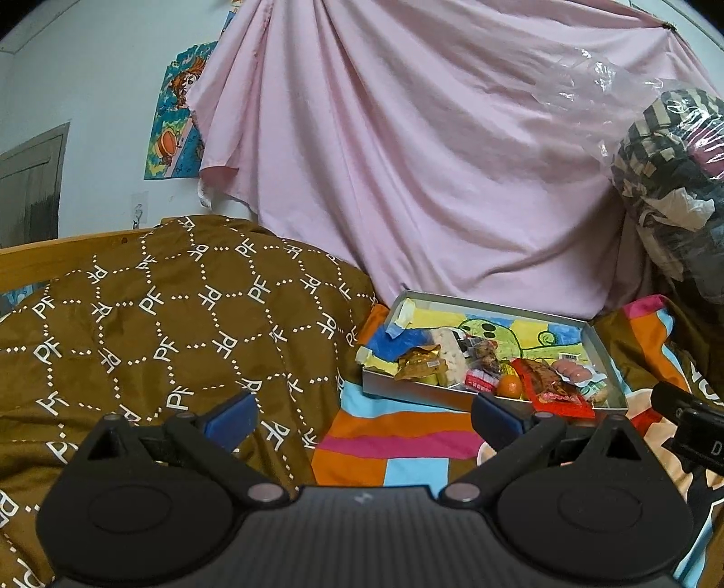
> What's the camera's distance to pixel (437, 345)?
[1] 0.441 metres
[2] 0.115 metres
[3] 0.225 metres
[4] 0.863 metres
1
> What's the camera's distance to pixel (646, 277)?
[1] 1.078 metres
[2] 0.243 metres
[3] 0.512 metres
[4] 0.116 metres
3
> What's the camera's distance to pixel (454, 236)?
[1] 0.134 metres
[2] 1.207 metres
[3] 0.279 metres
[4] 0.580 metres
4
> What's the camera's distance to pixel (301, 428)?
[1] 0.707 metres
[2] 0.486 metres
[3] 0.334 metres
3
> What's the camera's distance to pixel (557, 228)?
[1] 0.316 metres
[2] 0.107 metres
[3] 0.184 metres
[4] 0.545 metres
4
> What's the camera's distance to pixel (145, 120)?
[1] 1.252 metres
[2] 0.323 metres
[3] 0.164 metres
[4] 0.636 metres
4
